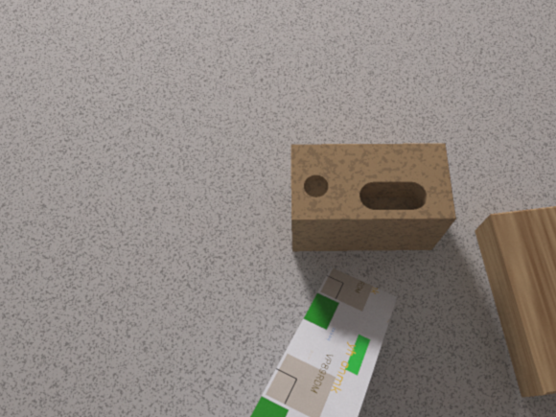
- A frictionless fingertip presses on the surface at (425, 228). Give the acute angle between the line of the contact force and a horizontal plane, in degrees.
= 0
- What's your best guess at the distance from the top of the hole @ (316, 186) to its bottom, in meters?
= 0.007
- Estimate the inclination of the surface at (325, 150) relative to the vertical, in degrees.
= 90
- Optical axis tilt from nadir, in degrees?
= 24
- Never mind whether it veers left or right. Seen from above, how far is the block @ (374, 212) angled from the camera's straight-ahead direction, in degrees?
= 85
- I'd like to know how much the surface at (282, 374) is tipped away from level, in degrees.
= 32
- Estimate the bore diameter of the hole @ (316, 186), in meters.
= 0.017
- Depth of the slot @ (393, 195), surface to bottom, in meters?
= 0.026
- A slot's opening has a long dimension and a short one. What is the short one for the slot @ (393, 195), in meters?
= 0.022
